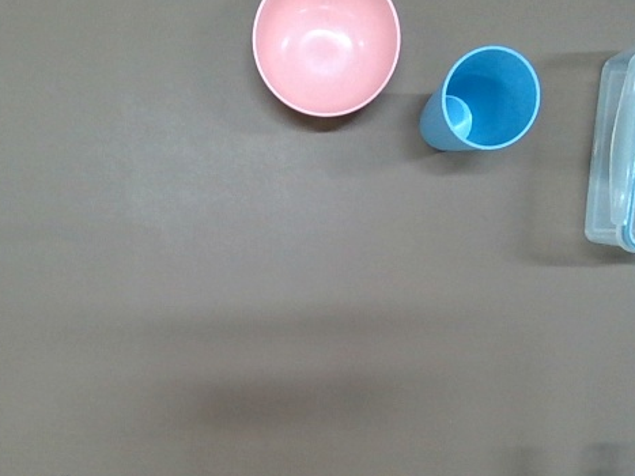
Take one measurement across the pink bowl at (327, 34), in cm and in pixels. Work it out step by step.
Actual size ~ 13.4 cm
Opposite edges: (253, 44), (399, 44)
Apparent size = 399 - 253 = 146 px
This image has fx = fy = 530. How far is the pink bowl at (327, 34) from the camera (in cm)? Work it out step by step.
Distance = focal length * actual size / apparent size = 530 * 13.4 / 146 = 48.6 cm
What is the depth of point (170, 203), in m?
0.546
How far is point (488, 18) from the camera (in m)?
0.529
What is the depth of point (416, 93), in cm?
53.7
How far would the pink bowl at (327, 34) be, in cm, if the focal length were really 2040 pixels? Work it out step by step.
Distance = focal length * actual size / apparent size = 2040 * 13.4 / 146 = 187.2 cm
